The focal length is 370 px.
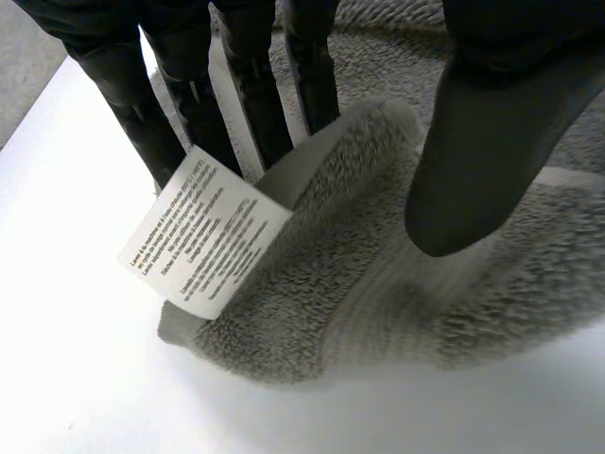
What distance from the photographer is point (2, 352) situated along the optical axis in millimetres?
310

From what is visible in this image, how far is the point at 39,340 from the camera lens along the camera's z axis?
303 mm

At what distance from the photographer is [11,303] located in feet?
1.09

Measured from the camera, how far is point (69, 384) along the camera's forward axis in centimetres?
27.7

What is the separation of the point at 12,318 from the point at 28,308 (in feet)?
0.06

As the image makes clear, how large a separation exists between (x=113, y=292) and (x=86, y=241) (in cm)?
6.8

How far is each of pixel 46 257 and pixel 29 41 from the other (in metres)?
0.33

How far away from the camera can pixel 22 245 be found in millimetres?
366

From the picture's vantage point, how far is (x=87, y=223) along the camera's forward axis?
0.34 meters

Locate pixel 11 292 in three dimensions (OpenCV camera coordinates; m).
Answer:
(-0.270, 0.058, 0.340)

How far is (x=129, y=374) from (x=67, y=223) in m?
0.17

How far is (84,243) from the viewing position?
33.2 cm

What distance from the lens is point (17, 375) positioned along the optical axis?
29.5cm

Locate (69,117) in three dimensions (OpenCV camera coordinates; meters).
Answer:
(-0.278, -0.134, 0.436)

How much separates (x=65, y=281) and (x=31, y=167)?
0.630 ft

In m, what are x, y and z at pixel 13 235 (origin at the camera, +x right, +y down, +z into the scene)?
(-0.300, 0.005, 0.381)

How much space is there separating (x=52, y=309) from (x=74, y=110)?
253mm

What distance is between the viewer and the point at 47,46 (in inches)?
19.53
